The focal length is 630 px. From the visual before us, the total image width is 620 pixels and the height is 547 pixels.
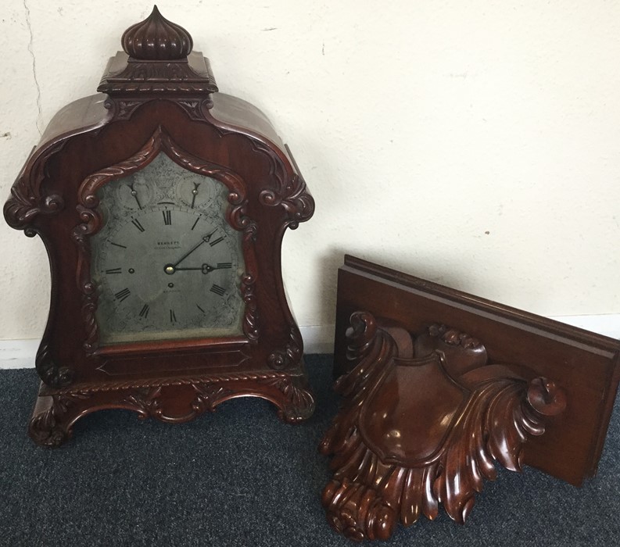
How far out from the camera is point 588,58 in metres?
1.25

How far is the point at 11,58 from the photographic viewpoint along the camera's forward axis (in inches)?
45.7

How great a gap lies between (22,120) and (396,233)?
80cm

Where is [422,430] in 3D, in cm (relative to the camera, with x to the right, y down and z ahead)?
(20, 27, 110)

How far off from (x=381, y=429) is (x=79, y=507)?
54 cm

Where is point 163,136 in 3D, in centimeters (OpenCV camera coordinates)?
(-23, -22, 101)

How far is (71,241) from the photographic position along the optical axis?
1063 millimetres

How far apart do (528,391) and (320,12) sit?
780mm

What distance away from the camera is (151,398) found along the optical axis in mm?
1208

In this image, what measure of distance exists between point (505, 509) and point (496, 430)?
6.2 inches

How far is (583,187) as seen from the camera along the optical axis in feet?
4.55

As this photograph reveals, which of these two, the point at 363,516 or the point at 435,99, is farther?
the point at 435,99

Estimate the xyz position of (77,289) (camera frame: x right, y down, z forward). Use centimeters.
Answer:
(-41, 3, 111)

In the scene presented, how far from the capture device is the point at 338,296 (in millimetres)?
1336

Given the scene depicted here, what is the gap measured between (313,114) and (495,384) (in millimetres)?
625

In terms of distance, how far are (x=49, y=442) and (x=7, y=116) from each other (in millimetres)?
628

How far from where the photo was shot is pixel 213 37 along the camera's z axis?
118cm

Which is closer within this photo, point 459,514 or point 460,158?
point 459,514

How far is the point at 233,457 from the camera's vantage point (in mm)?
1211

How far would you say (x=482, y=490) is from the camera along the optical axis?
1.08m
